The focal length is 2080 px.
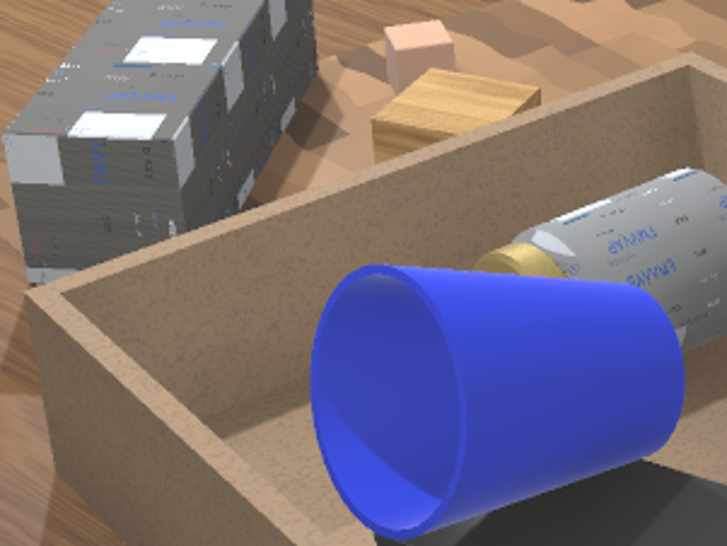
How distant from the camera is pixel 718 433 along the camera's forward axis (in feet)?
2.431

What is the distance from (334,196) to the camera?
2.518 feet

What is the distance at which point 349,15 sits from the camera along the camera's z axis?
1.099 m

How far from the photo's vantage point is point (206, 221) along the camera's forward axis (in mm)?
872

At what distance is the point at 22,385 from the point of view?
0.810m

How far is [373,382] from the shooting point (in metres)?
0.665

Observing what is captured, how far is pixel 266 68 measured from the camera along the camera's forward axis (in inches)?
37.36

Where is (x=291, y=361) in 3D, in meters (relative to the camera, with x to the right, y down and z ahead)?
(-0.027, 0.033, 0.787)

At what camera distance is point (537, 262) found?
0.734 metres

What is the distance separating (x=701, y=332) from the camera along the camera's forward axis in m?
0.760
